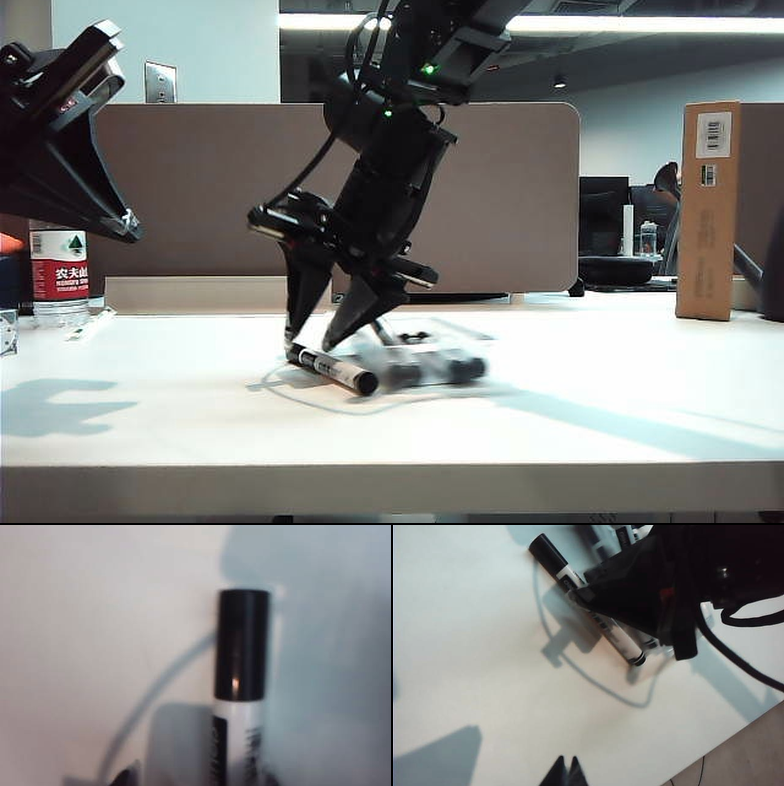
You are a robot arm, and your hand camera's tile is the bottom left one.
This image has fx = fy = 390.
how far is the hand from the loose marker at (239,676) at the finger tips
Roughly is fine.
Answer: The distance from the fingertips to the loose marker at (239,676) is 0.03 m.
